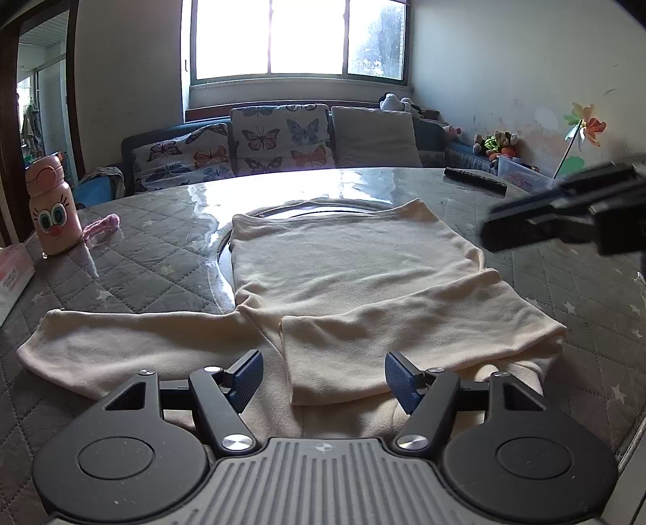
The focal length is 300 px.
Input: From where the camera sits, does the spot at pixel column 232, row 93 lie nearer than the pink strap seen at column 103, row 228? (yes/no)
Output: no
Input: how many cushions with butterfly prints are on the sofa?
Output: two
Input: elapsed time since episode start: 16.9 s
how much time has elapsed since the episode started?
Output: 16.9 s have elapsed since the episode started.
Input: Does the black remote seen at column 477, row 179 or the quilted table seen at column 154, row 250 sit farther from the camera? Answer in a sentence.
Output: The black remote is deeper.
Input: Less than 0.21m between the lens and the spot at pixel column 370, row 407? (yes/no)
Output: yes
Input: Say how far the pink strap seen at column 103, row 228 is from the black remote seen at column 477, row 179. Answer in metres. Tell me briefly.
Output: Roughly 0.784m.
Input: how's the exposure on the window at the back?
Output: blown out, very bright
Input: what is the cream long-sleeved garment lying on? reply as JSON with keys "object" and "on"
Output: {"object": "cream long-sleeved garment", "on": "table with grey quilted cover"}
